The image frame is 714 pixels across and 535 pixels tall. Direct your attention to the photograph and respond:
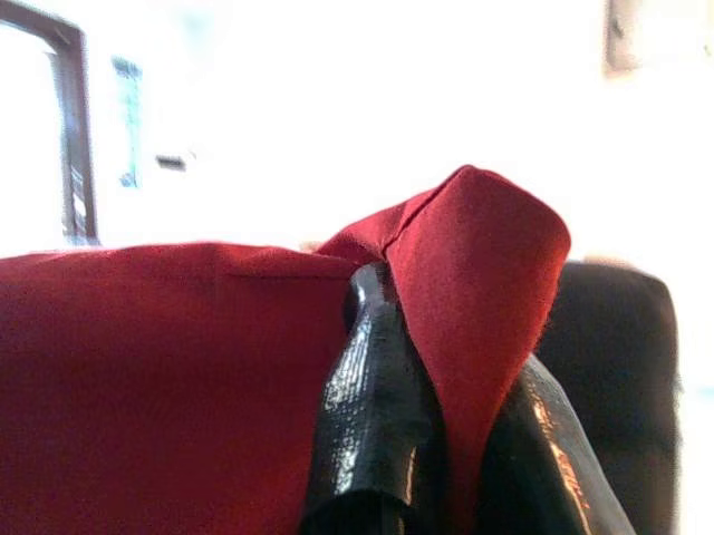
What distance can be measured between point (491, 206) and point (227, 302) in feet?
0.21

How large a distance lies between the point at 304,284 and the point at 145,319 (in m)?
0.04

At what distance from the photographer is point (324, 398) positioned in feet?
0.20

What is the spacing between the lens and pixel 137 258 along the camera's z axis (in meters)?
0.10

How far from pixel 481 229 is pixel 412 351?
0.02m

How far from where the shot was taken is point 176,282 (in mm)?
103

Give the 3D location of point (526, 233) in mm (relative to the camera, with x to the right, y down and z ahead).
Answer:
(23, -4, 63)

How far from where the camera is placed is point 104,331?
100mm

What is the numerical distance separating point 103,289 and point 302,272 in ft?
0.15

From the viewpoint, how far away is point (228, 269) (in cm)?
10.0

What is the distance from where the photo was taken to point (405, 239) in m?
0.08

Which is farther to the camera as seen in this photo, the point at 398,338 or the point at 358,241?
the point at 358,241

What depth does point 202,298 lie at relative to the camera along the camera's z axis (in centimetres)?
10.4

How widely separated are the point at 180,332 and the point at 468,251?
6.7cm

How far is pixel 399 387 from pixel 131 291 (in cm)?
7.4

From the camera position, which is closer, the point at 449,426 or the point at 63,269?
the point at 449,426

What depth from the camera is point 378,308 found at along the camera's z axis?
69mm

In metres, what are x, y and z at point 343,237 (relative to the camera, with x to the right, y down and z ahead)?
(-0.003, -0.006, 0.115)

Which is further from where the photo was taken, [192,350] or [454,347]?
[192,350]

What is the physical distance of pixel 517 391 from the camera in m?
0.06

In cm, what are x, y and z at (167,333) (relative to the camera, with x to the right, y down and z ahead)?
(-4.0, 1.5, 10.0)
